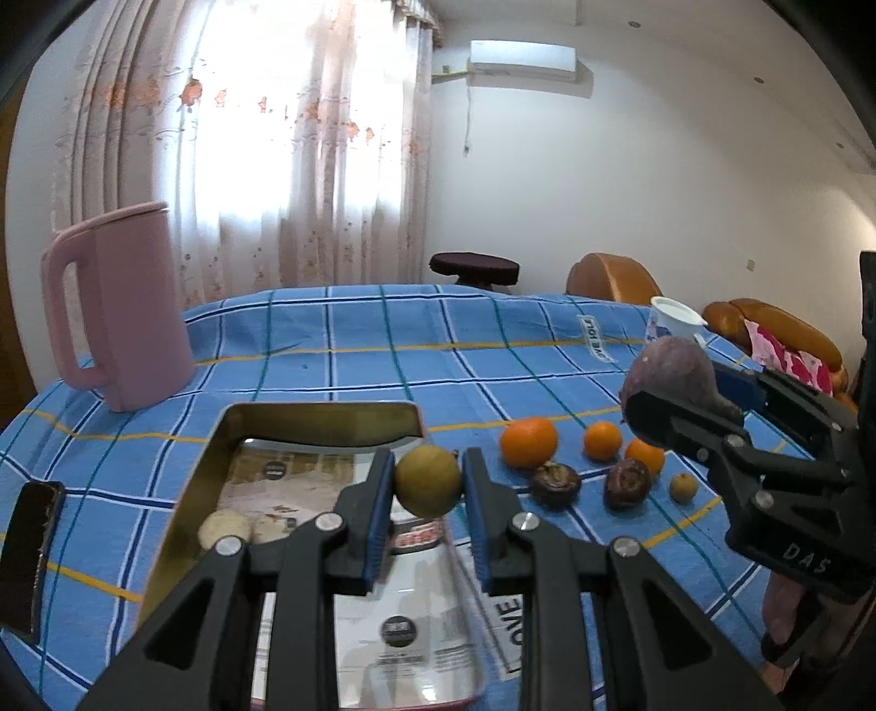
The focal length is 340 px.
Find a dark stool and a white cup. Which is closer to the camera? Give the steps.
Dark stool: pixel (476, 270), depth ~ 200.6 cm
White cup: pixel (670, 317), depth ~ 39.6 cm
Depths: 39.6 < 200.6
Closer: white cup
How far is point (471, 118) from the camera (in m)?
1.988
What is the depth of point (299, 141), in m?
1.043
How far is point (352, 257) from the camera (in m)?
1.674
